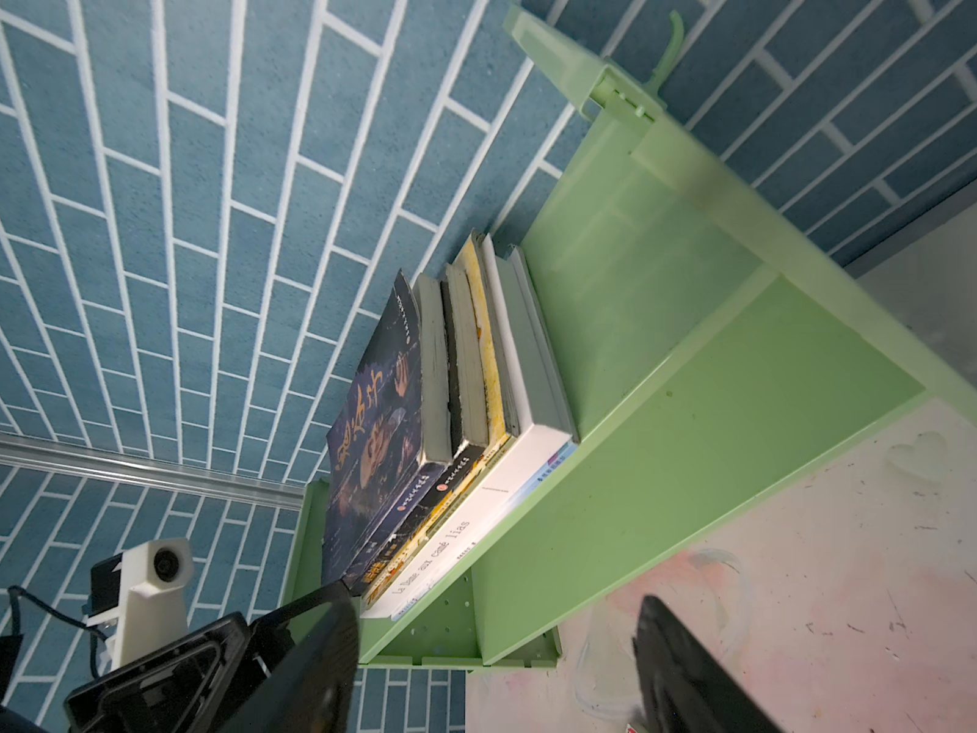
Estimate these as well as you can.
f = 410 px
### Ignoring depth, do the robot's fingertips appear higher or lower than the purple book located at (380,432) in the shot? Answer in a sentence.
In the shot, the robot's fingertips appear lower than the purple book located at (380,432).

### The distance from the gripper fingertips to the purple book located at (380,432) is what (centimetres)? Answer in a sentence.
The straight-line distance between the gripper tips and the purple book located at (380,432) is 20.4 centimetres.

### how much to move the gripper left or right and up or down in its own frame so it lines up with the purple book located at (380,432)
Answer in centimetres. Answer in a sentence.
The alignment correction needed for the purple book located at (380,432) in the end effector's frame is 7.4 centimetres to the left and 7.0 centimetres down.

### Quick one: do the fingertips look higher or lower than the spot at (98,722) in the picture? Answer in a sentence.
In the picture, the fingertips appear higher than the spot at (98,722).

